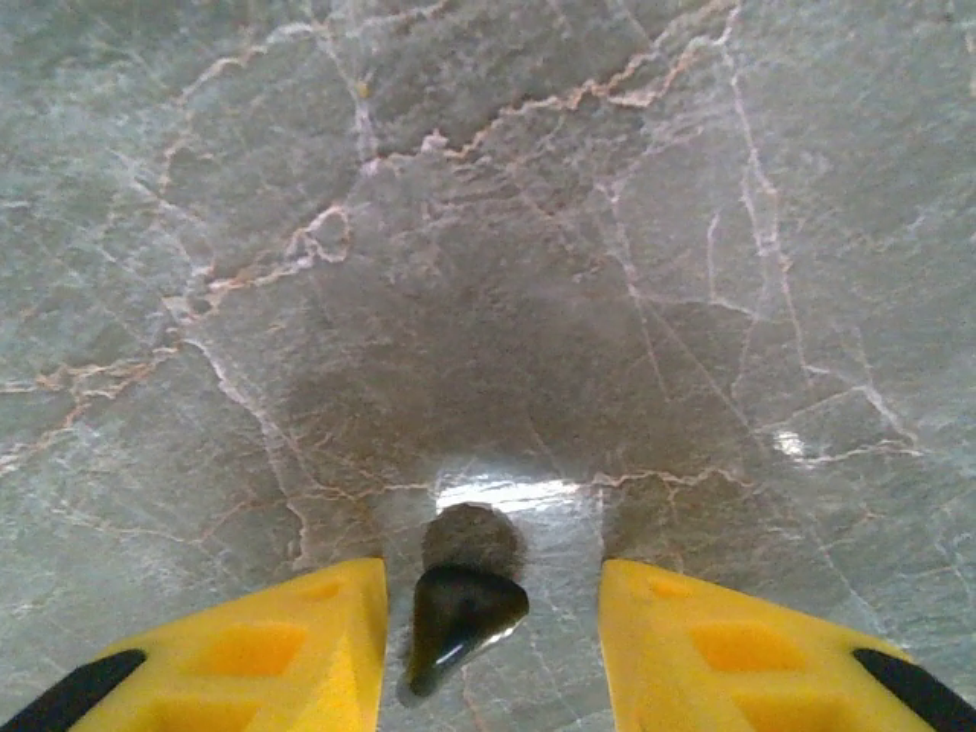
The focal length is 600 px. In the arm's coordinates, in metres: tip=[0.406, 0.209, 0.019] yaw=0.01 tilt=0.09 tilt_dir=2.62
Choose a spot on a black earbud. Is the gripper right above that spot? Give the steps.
Black earbud: at (459, 615)
Where the gripper would land: (496, 585)
Error right in the image: about -0.005 m
Error up in the image: about 0.001 m
Image right, in the arm's axes = (cos(yaw), sin(yaw)) = (cos(0.01), sin(0.01)) = (1.000, 0.010)
Image up, in the arm's axes = (-sin(yaw), cos(yaw)) = (-0.010, 1.000)
Move = error right * image right + error up * image up = -0.005 * (1.000, 0.010) + 0.001 * (-0.010, 1.000) = (-0.005, 0.001) m
Goal = tip + move = (0.406, 0.209) + (-0.005, 0.001) = (0.401, 0.210) m
Length of the move = sqrt((-0.005)^2 + 0.001^2) = 0.005 m
Lined up (within 0.02 m)? 0.005 < 0.02, so yes
